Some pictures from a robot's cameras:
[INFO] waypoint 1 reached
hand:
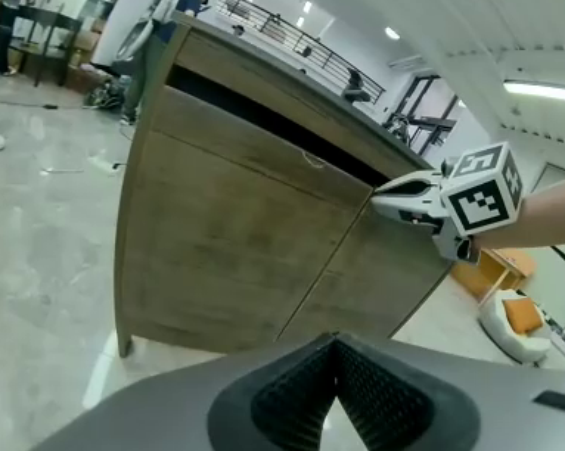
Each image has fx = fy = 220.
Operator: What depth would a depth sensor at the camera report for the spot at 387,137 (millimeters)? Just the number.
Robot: 324
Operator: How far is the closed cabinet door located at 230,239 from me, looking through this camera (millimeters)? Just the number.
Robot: 390
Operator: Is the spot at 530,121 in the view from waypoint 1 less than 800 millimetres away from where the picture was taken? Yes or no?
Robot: No.
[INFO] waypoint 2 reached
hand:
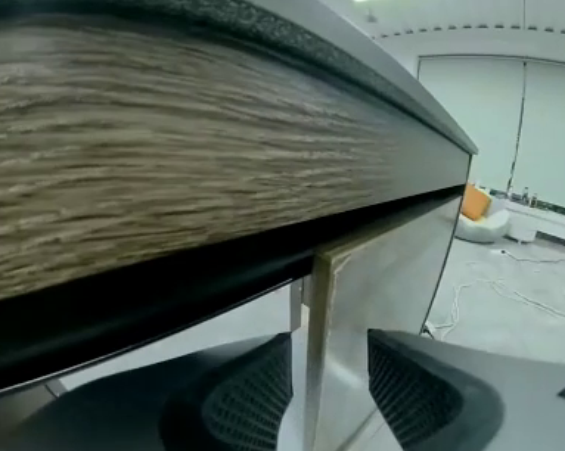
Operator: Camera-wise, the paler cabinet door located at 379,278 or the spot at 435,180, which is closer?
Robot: paler cabinet door located at 379,278
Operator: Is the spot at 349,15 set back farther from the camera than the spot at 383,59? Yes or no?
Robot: Yes.
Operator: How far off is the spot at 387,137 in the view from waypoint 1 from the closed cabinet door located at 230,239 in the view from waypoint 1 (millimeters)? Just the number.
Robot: 316
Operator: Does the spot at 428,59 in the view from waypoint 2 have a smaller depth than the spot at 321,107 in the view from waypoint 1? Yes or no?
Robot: No.
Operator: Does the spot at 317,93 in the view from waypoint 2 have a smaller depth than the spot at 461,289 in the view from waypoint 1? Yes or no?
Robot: Yes.
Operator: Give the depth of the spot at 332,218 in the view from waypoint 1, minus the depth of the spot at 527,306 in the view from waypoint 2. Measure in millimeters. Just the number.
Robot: -388
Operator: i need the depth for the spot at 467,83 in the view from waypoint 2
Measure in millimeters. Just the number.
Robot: 2200
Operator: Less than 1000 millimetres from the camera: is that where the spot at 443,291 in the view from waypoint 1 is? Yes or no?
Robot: No.
